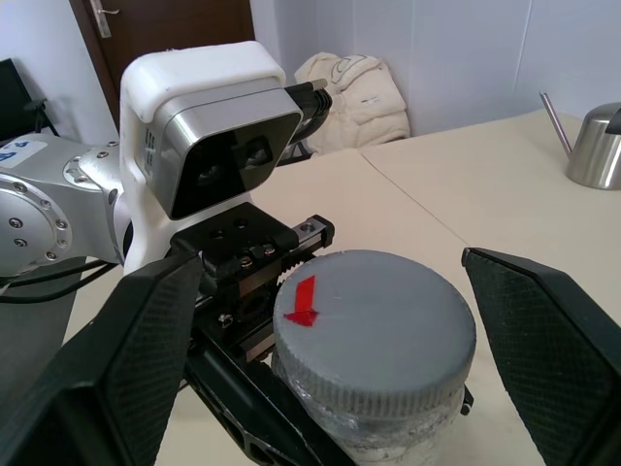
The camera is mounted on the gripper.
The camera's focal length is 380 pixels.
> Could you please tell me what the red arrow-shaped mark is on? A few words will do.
On the grey jar lid
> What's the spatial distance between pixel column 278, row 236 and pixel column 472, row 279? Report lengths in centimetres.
6.7
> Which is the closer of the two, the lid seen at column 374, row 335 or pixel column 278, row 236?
lid seen at column 374, row 335
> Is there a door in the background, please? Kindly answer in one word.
Yes
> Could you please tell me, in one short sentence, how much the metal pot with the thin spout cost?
I'm afraid I can't tell its price from the photo.
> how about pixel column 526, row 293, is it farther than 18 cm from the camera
No
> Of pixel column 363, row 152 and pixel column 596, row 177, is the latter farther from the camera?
No
